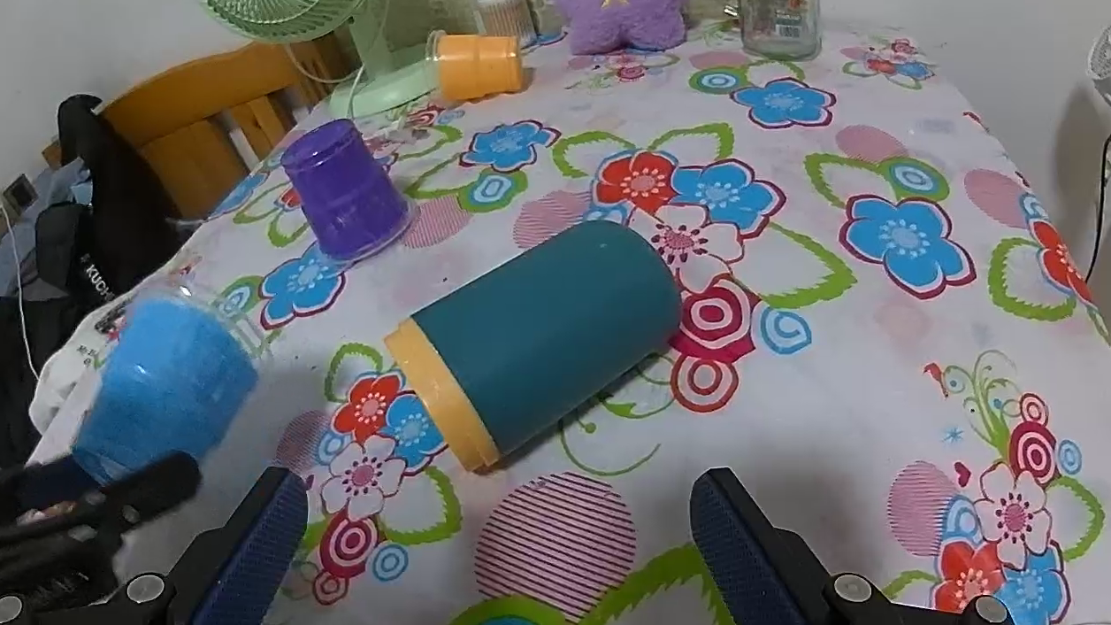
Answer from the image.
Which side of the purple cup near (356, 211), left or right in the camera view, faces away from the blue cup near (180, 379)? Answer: right
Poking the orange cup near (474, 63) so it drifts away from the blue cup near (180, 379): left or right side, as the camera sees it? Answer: left
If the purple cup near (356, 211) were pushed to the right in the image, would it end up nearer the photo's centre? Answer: yes
